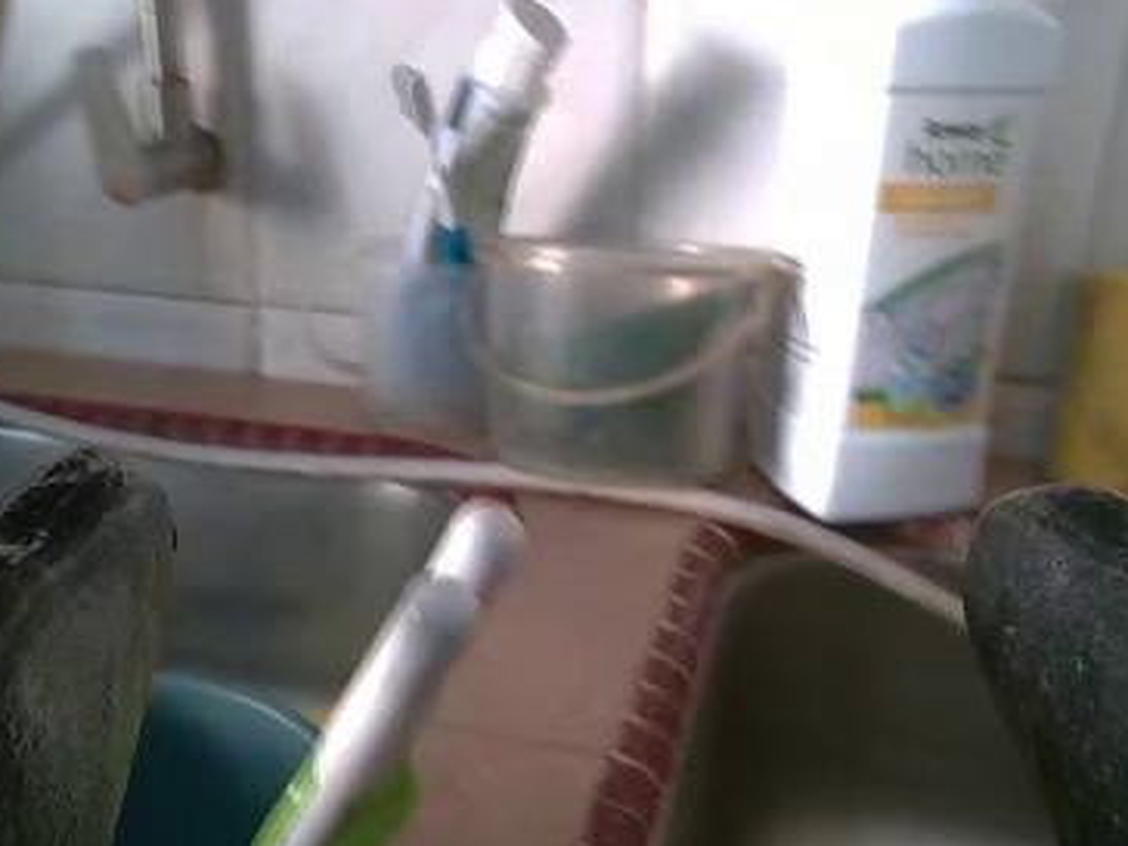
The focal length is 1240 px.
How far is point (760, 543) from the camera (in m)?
0.481
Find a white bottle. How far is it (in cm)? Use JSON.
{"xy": [915, 91], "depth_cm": 42.5}
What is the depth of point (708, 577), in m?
0.450
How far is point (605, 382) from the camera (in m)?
0.468
